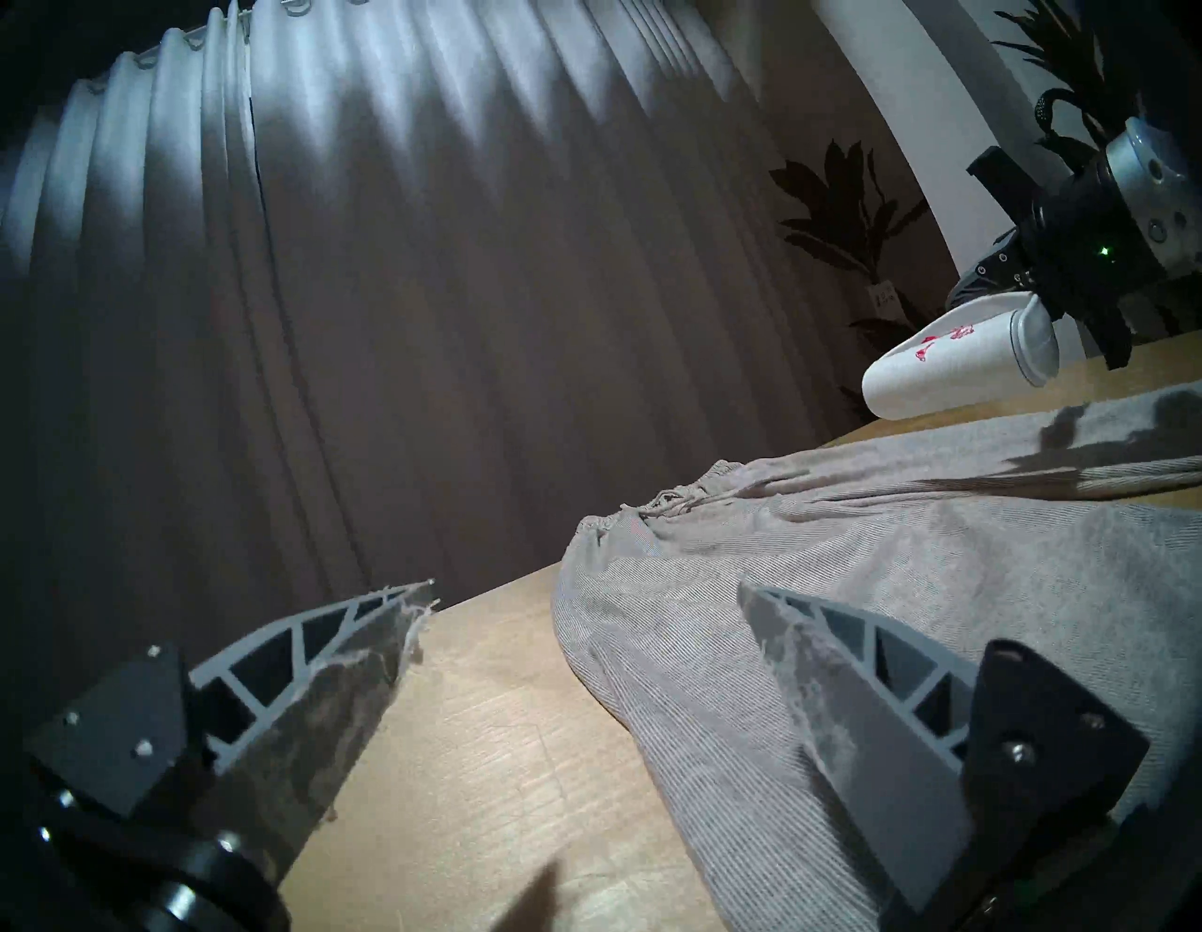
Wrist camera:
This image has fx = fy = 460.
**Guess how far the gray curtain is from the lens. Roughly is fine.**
1067 mm

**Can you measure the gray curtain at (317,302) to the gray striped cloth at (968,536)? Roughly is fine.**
1309 mm

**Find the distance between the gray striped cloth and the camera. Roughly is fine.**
207 mm

